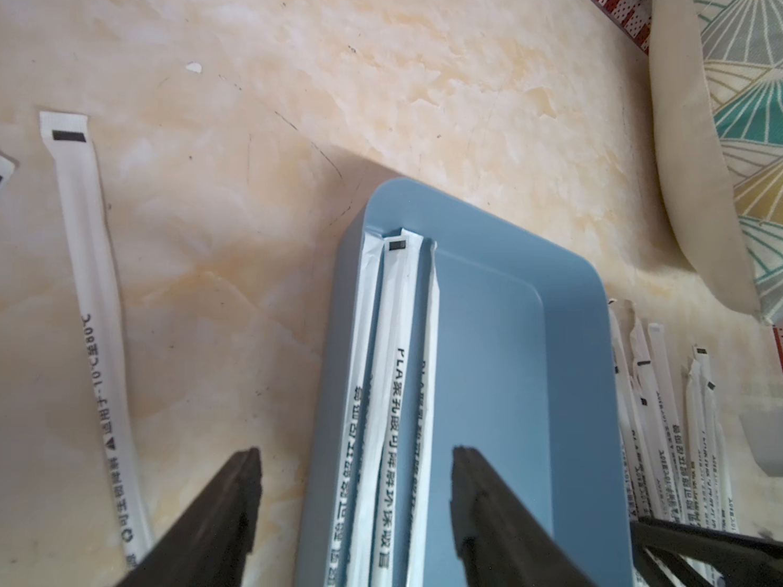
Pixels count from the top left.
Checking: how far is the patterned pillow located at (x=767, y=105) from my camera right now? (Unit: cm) 30.0
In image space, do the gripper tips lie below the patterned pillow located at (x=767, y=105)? yes
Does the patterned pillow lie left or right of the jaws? right
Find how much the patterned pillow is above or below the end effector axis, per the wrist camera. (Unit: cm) up 6.7
